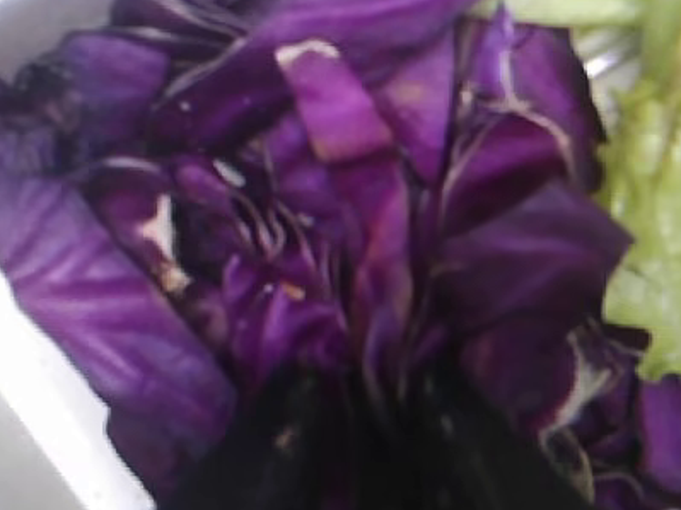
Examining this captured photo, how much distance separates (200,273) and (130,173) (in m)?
0.02

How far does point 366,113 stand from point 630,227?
3.8cm

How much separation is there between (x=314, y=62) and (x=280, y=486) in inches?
2.13

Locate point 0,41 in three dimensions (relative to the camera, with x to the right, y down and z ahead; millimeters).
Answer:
(-43, -27, 108)

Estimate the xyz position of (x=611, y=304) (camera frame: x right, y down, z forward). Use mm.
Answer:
(36, 7, 110)

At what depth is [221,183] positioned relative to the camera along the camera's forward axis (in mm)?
109

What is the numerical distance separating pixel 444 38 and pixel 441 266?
31 mm

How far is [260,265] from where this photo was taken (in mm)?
111

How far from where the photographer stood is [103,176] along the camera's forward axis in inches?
4.54

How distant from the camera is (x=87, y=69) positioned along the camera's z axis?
0.361 feet

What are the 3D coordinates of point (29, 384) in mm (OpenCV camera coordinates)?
(-53, 22, 147)

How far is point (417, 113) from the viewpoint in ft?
0.37

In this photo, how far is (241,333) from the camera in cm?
11.8

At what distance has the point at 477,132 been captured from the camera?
10.7cm

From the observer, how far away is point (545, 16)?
0.369ft

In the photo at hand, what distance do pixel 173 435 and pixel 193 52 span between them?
55 millimetres

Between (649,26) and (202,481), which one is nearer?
(202,481)

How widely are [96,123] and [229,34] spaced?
0.069 feet

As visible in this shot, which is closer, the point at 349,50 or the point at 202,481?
the point at 202,481

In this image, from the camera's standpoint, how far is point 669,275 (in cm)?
11.0

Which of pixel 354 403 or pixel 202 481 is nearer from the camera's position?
pixel 202 481
